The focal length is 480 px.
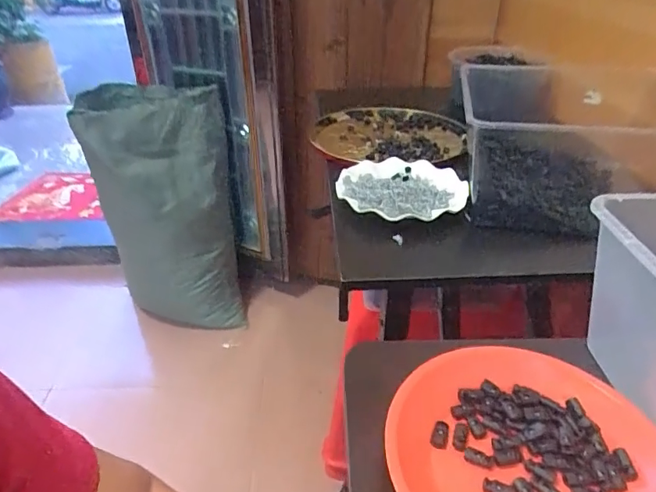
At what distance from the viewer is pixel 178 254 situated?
1284mm

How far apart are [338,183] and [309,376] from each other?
0.878 meters

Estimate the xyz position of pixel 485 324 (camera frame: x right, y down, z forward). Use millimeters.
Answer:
(196, 98, 599)

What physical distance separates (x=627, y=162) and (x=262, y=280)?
3.957 feet

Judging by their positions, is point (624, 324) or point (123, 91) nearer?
point (624, 324)

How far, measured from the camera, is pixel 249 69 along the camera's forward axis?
49.55 inches

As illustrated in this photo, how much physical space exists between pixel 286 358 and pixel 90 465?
1.205 metres

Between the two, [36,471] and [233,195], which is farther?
[233,195]

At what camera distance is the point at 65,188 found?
2.475m

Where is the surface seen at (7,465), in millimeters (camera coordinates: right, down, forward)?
(-153, 105, 230)

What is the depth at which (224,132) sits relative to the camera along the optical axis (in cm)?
142.6

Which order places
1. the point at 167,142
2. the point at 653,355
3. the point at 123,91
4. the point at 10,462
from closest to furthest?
the point at 10,462, the point at 653,355, the point at 167,142, the point at 123,91

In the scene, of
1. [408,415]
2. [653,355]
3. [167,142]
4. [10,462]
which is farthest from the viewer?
[167,142]

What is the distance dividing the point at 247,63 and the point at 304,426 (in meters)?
1.048

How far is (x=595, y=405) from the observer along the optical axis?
0.376m

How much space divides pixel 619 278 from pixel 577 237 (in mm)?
215

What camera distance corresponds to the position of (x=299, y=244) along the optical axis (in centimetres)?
162.1

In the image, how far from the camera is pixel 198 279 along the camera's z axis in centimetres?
143.3

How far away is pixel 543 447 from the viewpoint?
356 mm

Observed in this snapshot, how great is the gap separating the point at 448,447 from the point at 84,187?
249.6 cm

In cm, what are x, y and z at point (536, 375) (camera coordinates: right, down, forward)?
(17.5, 10.8, 40.3)

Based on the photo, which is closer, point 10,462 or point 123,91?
point 10,462

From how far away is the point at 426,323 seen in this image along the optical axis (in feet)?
1.983
